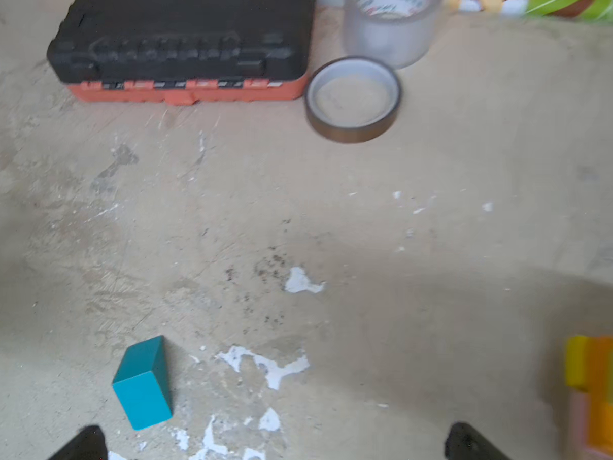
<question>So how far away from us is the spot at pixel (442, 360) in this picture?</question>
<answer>24.6cm</answer>
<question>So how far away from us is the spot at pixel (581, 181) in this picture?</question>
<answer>30.6cm</answer>
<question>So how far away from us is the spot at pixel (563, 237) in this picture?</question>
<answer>28.4cm</answer>
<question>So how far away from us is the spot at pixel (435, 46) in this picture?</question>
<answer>38.5cm</answer>
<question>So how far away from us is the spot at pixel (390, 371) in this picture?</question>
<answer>24.4cm</answer>
